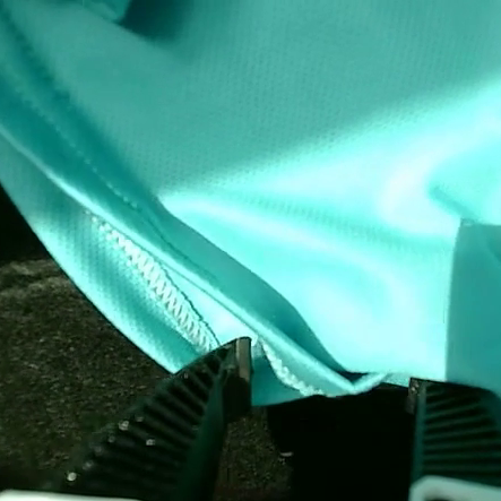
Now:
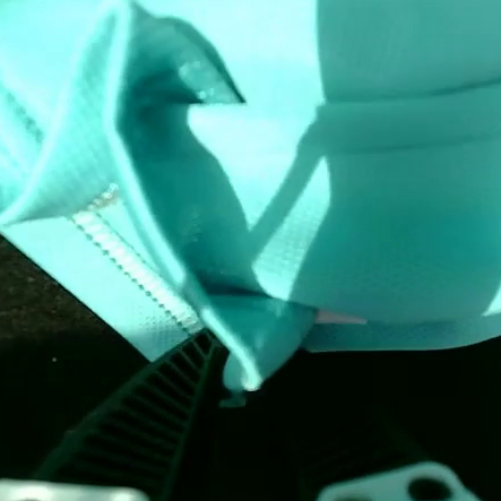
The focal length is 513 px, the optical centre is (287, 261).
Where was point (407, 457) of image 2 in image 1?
on the gripper
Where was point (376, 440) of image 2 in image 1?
on the gripper
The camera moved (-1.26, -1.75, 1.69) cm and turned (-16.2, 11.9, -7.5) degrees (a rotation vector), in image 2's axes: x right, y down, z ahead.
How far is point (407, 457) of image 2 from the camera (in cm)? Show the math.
In image 1: it moves with the camera, so can't triangulate
Estimated depth ≈ 8.6 cm
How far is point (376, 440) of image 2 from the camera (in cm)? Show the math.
In image 1: it moves with the camera, so can't triangulate
Estimated depth ≈ 8.9 cm
